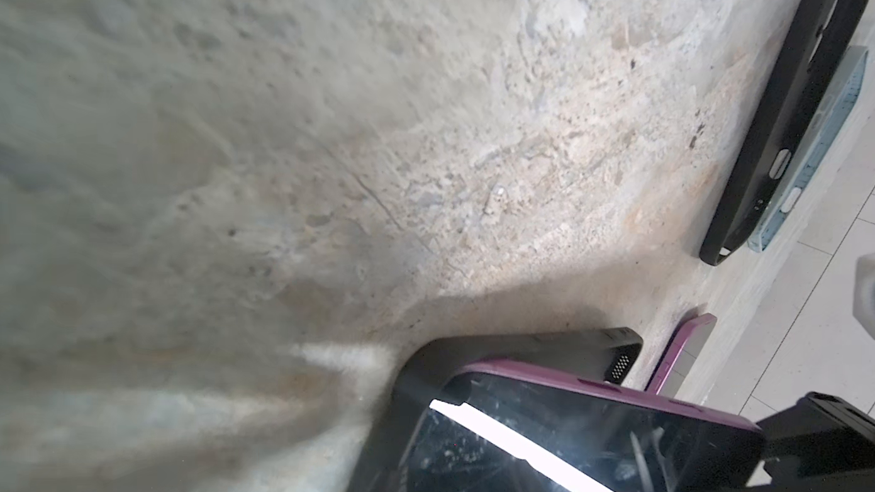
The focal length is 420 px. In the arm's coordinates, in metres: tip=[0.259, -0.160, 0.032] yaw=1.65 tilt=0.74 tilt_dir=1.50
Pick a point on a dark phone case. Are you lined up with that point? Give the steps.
Dark phone case: at (833, 2)
Where the gripper would land, going straight down: (417, 446)
Gap right in the image ~ 0.259 m
Gap up in the image ~ 0.077 m
Image right, in the arm's axes = (cos(yaw), sin(yaw)) = (cos(1.65), sin(1.65)) = (-0.079, 0.997)
Image up, in the arm's axes = (-sin(yaw), cos(yaw)) = (-0.997, -0.079)
Move = gap right * image right + gap up * image up = 0.259 * (-0.079, 0.997) + 0.077 * (-0.997, -0.079) = (-0.097, 0.252) m
Goal = tip + move = (0.259, -0.160) + (-0.097, 0.252) = (0.162, 0.092) m
Length of the move = sqrt((-0.097)**2 + 0.252**2) = 0.270 m
Lined up (within 0.02 m)? 0.270 >= 0.02, so no
